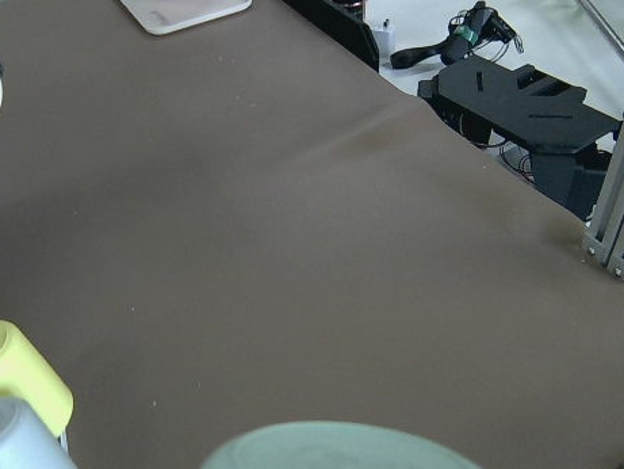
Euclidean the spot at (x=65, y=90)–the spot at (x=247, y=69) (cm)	30.4
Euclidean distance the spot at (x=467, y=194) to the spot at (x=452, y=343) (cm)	22.3
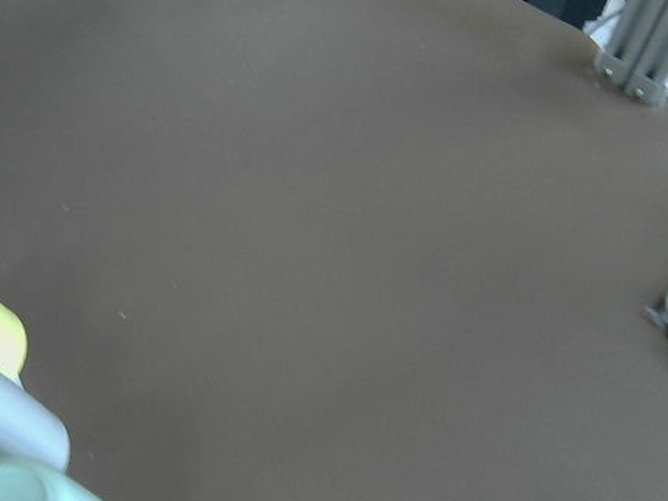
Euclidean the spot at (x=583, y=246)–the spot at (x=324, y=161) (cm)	21.6
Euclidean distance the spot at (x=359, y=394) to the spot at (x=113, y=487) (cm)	17.3
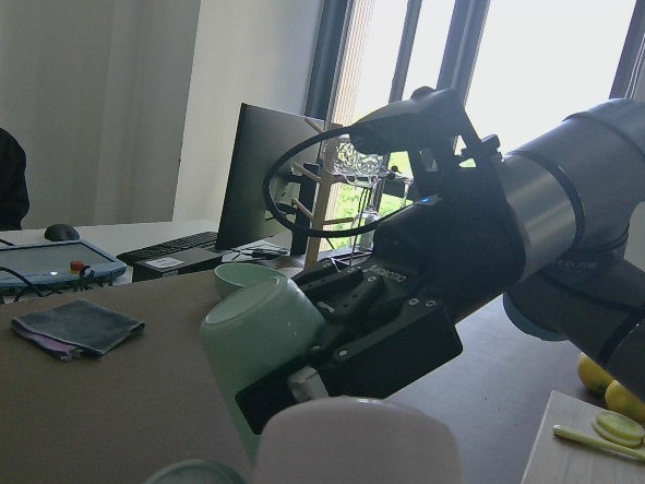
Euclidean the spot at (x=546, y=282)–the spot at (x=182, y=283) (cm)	70.3
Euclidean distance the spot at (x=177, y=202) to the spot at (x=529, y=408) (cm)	205.1
